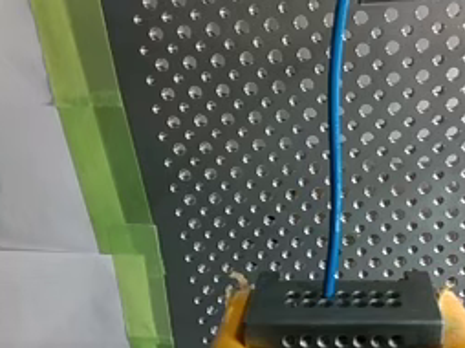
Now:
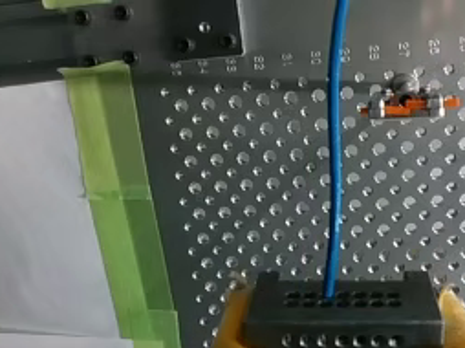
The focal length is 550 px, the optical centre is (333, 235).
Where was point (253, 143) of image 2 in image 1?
[228, 44]
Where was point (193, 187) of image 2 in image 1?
[166, 93]
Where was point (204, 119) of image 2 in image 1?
[174, 18]
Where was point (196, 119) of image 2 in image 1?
[166, 18]
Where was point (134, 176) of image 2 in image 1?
[103, 82]
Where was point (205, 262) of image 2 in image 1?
[183, 174]
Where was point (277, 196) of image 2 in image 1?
[255, 103]
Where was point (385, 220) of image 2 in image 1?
[369, 128]
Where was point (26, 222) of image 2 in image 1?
out of view
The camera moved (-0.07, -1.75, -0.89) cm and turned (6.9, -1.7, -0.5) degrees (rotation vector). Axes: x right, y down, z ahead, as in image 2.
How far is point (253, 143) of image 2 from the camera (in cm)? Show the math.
In image 1: (228, 44)
Lens distortion: small
Corrected for the turn = (228, 44) rotated by (-6.9, 1.7, 0.5) degrees = (249, 116)
Shift in y = 116 − 143 = -27 px
Pixels from centre = 116 − 235 = -119 px
Depth = (focal length × move down − pixels from centre × move ahead) ÷ shift = (550 × (-1.75) − (-119) × (-0.89)) ÷ (-27) = (-962.5 − 105.91) ÷ (-27) = -1068.41 ÷ (-27) = 39.6 cm
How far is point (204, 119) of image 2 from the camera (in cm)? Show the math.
In image 1: (174, 18)
Lens distortion: small
Corrected for the turn = (174, 18) rotated by (-6.9, 1.7, 0.5) degrees = (199, 92)
Shift in y = 92 − 119 = -27 px
Pixels from centre = 92 − 235 = -143 px
Depth = (focal length × move down − pixels from centre × move ahead) ÷ shift = (550 × (-1.75) − (-143) × (-0.89)) ÷ (-27) = (-962.5 − 127.27) ÷ (-27) = -1089.77 ÷ (-27) = 40.4 cm
